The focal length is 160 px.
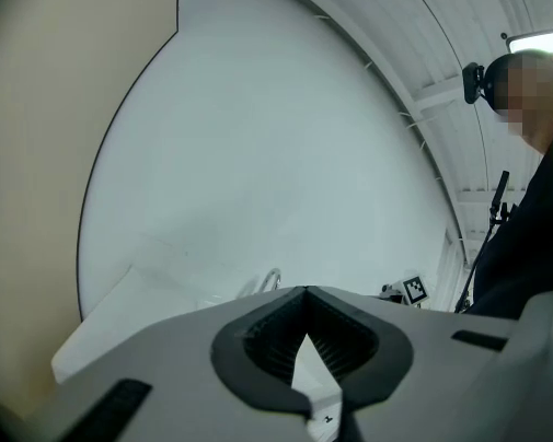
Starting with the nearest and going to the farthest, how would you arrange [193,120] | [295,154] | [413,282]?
[413,282] → [193,120] → [295,154]

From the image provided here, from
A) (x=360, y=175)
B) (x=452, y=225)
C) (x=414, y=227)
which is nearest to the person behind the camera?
(x=360, y=175)

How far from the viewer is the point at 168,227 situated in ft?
2.027

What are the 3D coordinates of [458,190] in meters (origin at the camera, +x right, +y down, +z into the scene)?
(2.931, -0.444, 1.687)

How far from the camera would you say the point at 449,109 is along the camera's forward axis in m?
0.874

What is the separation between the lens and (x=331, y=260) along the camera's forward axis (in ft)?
3.081

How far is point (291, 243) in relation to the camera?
2.720ft

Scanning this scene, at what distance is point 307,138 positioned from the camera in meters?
0.812

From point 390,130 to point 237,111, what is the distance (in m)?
1.300

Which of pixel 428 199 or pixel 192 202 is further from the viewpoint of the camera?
pixel 428 199

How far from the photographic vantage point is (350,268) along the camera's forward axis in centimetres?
101.3

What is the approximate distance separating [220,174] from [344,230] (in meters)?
0.758

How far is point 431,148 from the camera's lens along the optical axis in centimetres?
124.9

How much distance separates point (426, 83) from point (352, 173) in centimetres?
129.6

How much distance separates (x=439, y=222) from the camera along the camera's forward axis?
178.6 cm

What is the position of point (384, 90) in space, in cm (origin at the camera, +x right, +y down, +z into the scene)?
(98.4, -125.1, 107.1)

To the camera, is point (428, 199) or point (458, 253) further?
point (458, 253)

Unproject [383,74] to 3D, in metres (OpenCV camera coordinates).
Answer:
(0.929, -1.349, 0.972)

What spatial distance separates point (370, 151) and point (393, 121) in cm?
57.9

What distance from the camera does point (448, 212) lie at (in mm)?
1995

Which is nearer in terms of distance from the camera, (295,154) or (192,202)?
(192,202)

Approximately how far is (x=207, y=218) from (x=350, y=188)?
32.64 inches

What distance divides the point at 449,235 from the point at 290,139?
4.270 metres
